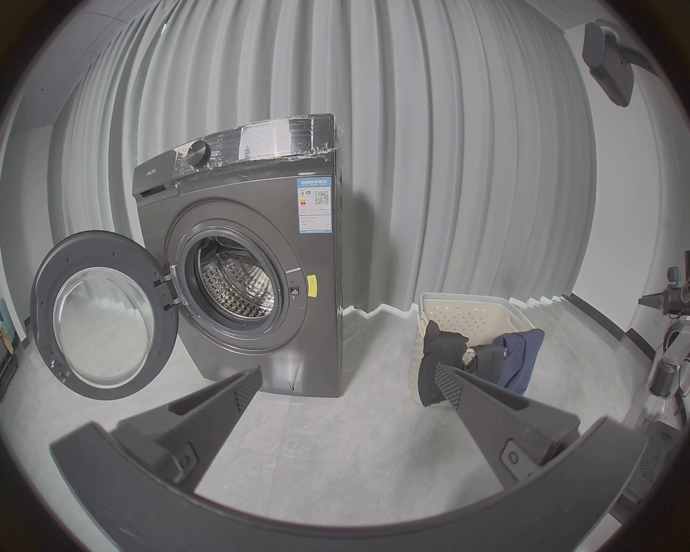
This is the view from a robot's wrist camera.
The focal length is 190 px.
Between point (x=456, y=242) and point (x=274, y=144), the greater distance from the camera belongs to point (x=456, y=242).
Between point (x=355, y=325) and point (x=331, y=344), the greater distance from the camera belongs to point (x=355, y=325).
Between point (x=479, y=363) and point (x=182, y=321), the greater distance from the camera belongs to point (x=182, y=321).
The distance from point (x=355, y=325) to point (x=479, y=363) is 28 in.
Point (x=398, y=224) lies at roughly 38 in from the camera.
